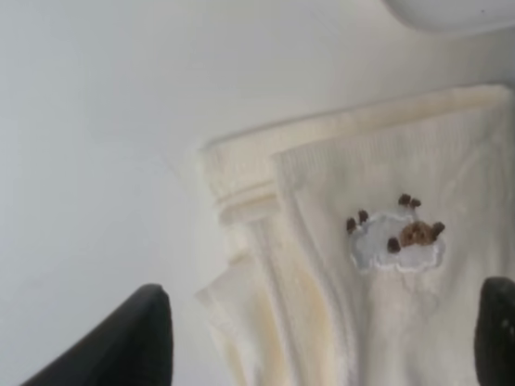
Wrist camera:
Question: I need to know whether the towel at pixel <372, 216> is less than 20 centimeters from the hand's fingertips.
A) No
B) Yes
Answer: B)

